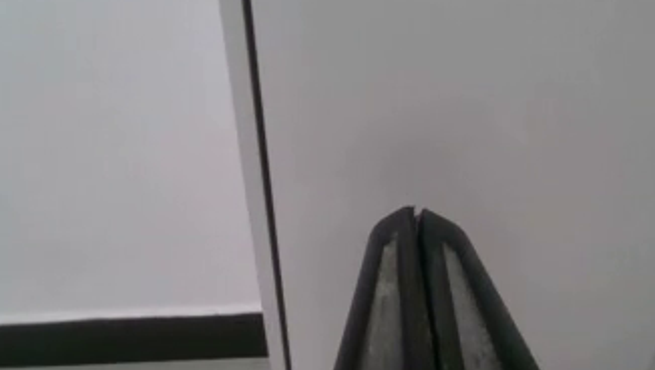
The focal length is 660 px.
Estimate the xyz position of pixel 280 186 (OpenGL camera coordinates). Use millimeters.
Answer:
(-21, -1, -298)

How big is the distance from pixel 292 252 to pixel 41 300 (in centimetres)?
48.4

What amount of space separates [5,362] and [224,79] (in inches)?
17.03

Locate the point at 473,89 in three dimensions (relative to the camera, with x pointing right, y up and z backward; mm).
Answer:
(61, 40, -280)

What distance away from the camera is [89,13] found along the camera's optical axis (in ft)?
1.75

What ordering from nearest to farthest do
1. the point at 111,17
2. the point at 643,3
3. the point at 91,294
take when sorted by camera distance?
the point at 643,3, the point at 111,17, the point at 91,294

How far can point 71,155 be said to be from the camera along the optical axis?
1.983 feet

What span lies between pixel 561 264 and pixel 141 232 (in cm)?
43.5

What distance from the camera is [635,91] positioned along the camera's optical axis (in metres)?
0.28

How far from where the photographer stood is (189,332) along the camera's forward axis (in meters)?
0.71

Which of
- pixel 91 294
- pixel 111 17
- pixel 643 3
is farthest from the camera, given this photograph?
pixel 91 294

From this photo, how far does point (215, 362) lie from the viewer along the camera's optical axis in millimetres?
733

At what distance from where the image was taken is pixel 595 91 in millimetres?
283

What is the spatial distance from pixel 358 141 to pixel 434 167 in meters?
0.04

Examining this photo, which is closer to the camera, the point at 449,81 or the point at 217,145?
the point at 449,81

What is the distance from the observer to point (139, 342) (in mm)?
721

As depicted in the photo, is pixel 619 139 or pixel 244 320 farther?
pixel 244 320

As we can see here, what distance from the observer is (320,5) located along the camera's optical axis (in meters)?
0.26

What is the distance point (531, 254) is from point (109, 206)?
17.02 inches

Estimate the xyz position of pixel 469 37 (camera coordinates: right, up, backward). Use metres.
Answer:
(0.056, 0.058, -0.266)

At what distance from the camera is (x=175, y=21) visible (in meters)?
0.54

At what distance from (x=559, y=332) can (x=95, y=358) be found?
0.55 metres
